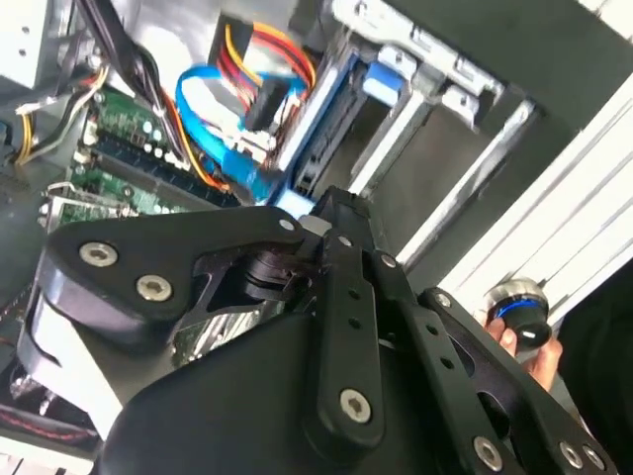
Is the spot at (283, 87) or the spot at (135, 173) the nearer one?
the spot at (283, 87)

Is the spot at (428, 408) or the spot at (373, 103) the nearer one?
the spot at (428, 408)

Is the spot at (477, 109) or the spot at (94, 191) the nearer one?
the spot at (477, 109)

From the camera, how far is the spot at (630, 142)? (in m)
0.350 m

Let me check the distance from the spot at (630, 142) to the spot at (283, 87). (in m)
0.360 m

